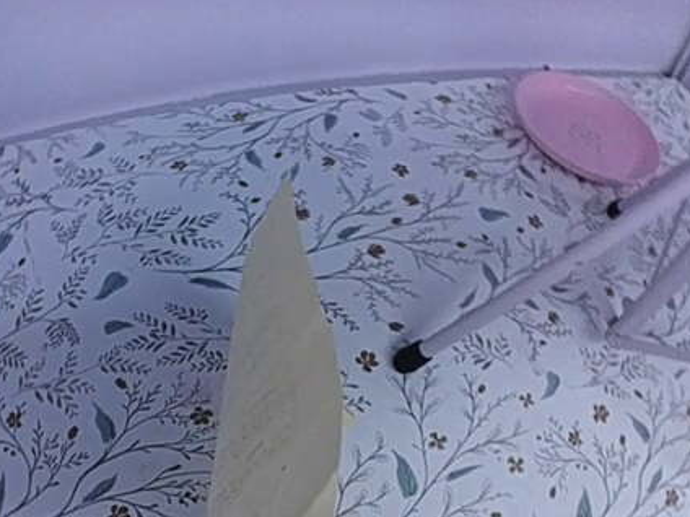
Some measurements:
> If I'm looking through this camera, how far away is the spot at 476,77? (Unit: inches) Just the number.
26.4
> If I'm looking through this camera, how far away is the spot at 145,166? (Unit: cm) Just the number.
49.8
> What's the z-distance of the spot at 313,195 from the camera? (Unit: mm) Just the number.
502
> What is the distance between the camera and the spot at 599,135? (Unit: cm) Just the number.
63.4
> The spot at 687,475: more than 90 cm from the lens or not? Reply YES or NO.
NO
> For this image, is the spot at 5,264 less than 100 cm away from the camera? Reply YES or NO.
YES
